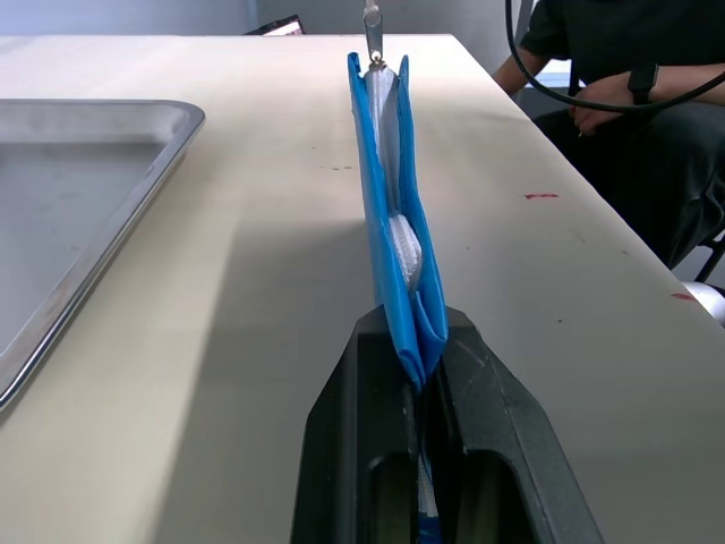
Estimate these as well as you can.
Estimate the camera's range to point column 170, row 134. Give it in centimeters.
31.6 centimeters
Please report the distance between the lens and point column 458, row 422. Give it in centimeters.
6.1 centimeters
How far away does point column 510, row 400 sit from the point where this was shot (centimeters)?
6.5 centimeters
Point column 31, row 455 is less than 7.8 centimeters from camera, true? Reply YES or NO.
NO
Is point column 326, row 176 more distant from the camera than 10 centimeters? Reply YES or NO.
YES
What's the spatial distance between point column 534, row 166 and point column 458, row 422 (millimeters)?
271 millimeters
